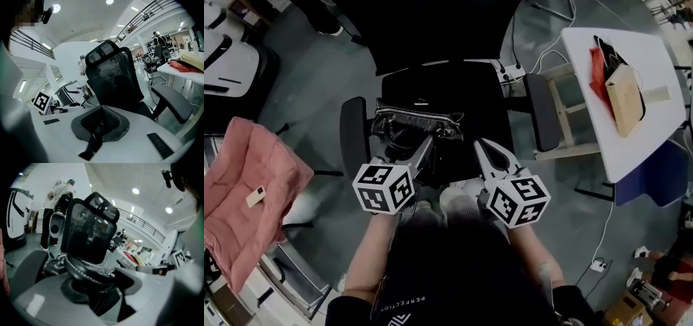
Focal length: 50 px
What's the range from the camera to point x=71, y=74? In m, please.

Approx. 2.181 m.

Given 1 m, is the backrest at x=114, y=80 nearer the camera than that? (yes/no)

Yes.

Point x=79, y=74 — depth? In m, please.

Approx. 2.298 m.

